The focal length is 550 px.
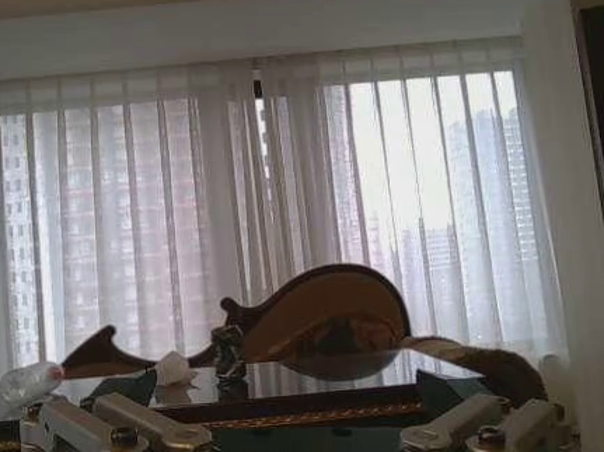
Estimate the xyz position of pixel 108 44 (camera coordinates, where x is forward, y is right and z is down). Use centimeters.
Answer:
(266.9, -95.2, -89.5)

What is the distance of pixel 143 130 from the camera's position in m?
3.14

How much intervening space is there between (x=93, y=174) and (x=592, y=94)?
2494mm

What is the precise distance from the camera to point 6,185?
303.2 centimetres

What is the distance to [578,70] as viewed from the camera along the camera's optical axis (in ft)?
7.95

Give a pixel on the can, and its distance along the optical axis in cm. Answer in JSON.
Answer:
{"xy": [227, 347], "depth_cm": 98.9}

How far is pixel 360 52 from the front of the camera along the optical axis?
131.46 inches

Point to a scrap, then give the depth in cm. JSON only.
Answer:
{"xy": [171, 367], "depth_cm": 98.6}

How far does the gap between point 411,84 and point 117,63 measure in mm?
1688

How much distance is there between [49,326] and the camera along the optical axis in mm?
2944

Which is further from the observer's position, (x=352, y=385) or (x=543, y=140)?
(x=543, y=140)

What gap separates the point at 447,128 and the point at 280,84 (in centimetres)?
101.2

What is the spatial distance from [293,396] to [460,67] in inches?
117.79

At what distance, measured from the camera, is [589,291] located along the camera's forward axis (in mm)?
2474

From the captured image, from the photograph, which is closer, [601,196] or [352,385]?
[352,385]

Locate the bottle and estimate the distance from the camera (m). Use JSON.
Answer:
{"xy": [30, 381], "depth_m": 0.906}

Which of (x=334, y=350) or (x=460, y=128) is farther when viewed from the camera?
(x=460, y=128)

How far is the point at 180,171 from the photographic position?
3132 millimetres

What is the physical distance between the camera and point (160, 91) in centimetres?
318.2

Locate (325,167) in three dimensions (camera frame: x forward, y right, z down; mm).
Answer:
(3236, 132, -338)
